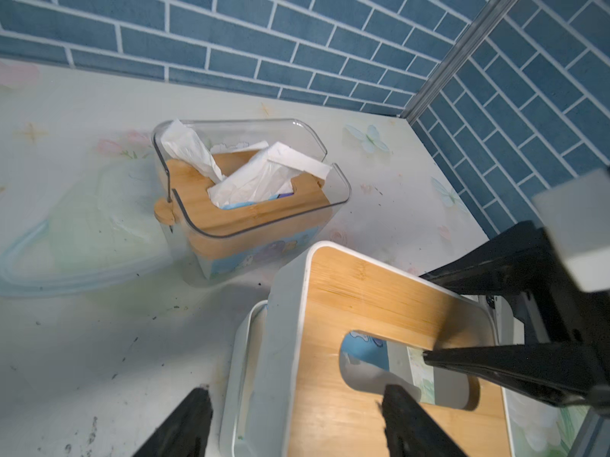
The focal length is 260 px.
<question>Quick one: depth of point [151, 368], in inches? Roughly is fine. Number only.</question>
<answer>9</answer>
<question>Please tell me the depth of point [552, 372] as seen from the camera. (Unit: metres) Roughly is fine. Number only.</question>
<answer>0.13</answer>
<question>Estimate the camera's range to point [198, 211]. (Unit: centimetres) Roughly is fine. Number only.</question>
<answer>23</answer>
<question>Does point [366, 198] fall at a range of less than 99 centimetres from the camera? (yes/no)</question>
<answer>Yes.</answer>
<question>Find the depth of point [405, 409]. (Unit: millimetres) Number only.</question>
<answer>75</answer>
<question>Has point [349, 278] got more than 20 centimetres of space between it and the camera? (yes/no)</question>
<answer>No.</answer>
